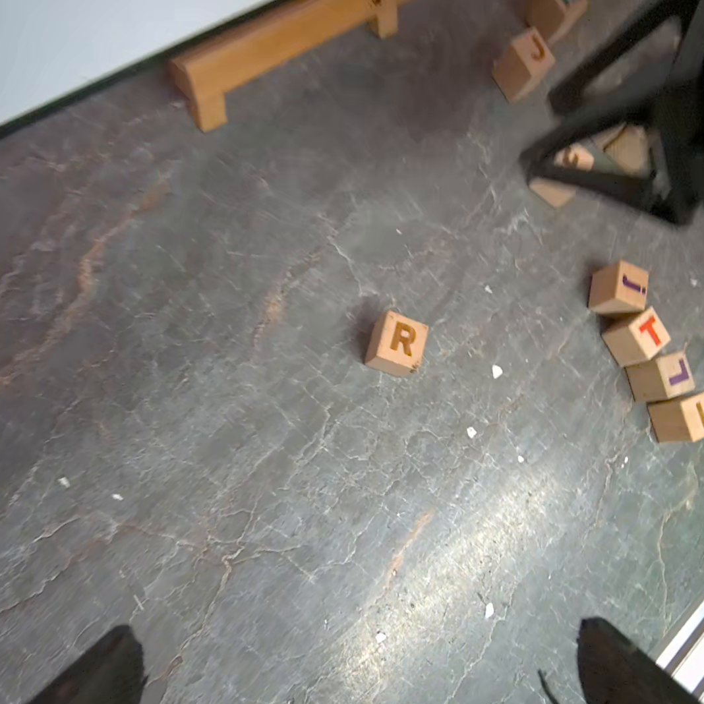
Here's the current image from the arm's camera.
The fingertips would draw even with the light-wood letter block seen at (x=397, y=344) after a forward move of 0.20 metres.
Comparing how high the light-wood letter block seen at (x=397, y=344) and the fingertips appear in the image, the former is higher.
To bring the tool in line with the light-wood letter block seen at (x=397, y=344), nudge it right.
